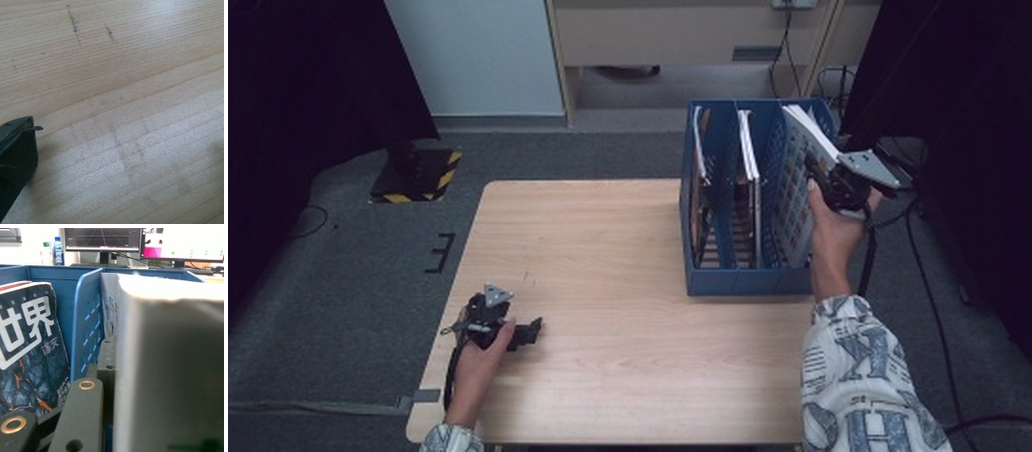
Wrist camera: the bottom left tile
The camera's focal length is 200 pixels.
Along the camera's viewing axis, the spot at pixel column 91, row 424 is 0.06 meters out.
In camera coordinates, the spot at pixel column 217, row 263 has a depth of 1.49 meters.
Seen from the camera, of the spot at pixel column 24, row 326 and the spot at pixel column 95, row 414 the further one is the spot at pixel column 24, row 326.
Comparing the spot at pixel column 217, row 238 and the spot at pixel column 33, row 398, the smaller distance from the camera belongs to the spot at pixel column 33, row 398.
Taking depth into account, the spot at pixel column 217, row 263 and the spot at pixel column 33, row 398 are 1.68 meters apart.
The distance between the lens and the spot at pixel column 102, row 250 is 1.60 meters.
